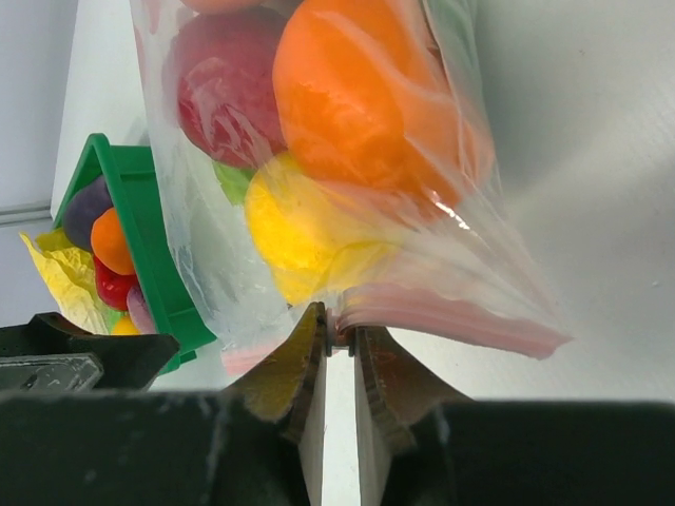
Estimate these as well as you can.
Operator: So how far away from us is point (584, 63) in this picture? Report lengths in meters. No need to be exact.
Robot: Its depth is about 0.19 meters.
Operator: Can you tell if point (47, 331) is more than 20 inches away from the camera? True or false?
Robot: false
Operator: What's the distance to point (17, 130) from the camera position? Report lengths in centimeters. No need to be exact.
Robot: I'd estimate 73 centimeters.
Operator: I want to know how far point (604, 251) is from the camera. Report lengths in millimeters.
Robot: 197 millimeters.
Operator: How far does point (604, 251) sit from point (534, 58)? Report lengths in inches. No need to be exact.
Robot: That's roughly 4 inches.
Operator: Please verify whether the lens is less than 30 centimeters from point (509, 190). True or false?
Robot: true
